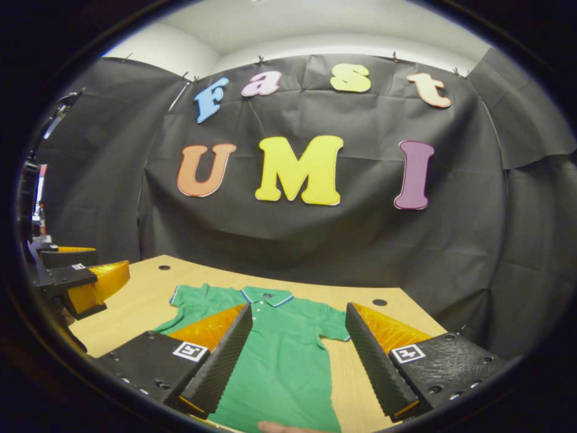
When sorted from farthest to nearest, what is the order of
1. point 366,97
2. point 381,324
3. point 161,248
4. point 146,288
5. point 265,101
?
point 161,248, point 265,101, point 366,97, point 146,288, point 381,324

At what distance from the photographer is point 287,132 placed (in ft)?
2.469

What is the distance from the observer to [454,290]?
50.2cm

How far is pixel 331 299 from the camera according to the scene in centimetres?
58.8

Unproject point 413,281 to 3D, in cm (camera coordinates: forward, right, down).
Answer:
(62.6, 51.1, 30.0)

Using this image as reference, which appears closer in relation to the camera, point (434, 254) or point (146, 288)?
point (146, 288)

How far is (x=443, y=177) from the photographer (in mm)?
565

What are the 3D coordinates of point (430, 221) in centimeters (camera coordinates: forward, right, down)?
(59.7, 54.3, 1.6)

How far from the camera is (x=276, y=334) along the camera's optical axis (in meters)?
0.380

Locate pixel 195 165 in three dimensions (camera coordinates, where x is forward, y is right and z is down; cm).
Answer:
(85.5, -47.2, -29.3)

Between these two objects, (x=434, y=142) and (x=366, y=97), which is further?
(x=366, y=97)

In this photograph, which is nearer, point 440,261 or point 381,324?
point 381,324

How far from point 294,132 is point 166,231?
0.859 m

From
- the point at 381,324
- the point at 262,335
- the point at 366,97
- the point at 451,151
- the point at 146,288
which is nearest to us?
the point at 381,324

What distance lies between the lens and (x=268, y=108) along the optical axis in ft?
2.567

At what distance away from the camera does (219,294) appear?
0.535m

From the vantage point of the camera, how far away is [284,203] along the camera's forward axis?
2.471ft

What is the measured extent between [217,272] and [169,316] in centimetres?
36.8

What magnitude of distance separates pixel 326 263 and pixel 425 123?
0.816 meters

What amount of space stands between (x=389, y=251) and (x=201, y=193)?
86.1 cm

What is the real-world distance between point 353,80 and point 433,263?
101.0 centimetres

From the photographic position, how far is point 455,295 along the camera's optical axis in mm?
492

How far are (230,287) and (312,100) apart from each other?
941 millimetres
